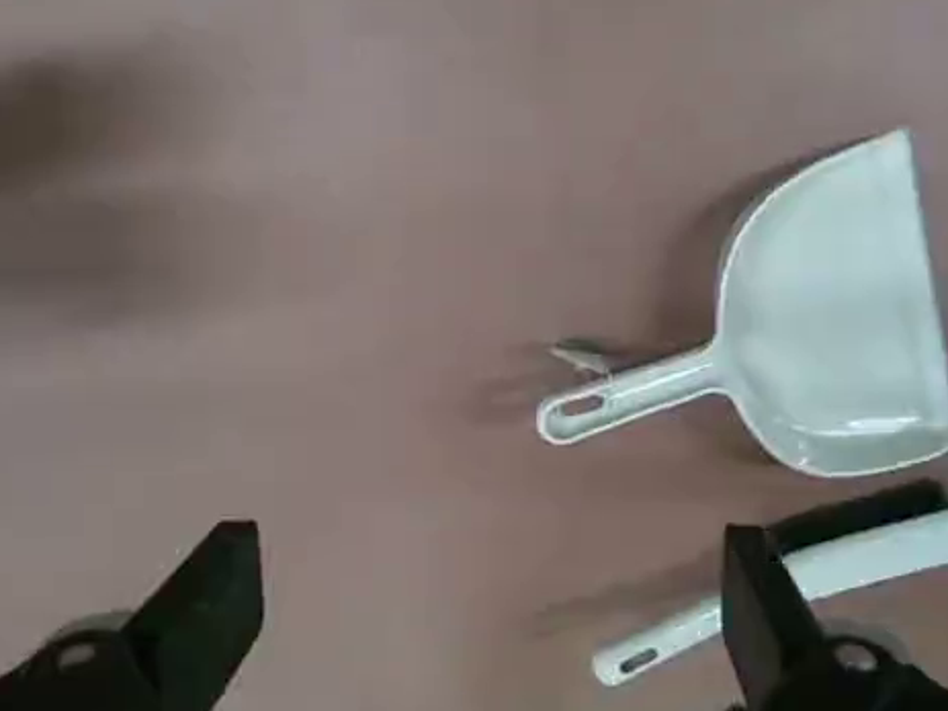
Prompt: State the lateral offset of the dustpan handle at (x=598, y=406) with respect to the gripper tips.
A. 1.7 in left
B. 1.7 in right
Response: B. 1.7 in right

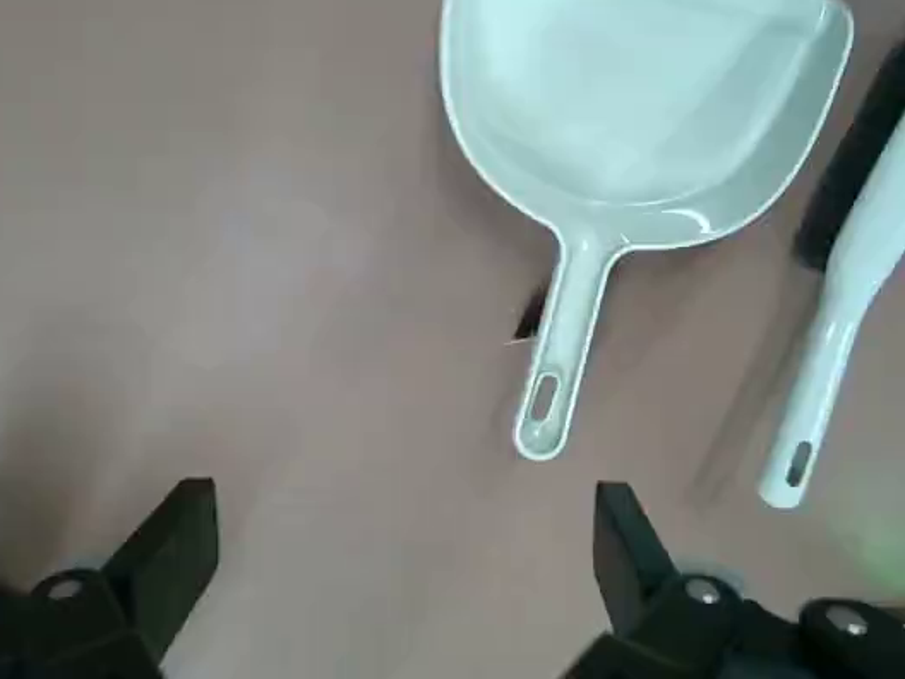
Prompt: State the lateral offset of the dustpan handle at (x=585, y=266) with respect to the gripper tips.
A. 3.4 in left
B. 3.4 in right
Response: B. 3.4 in right

